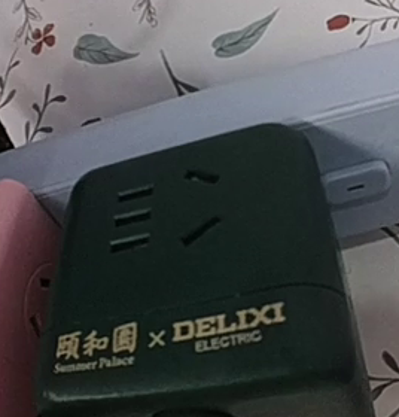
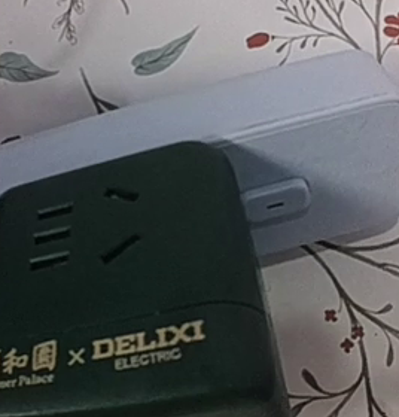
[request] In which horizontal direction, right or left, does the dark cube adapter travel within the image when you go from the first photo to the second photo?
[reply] Left.
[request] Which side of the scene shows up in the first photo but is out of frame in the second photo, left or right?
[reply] Left.
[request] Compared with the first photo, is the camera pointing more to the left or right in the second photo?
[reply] Right.
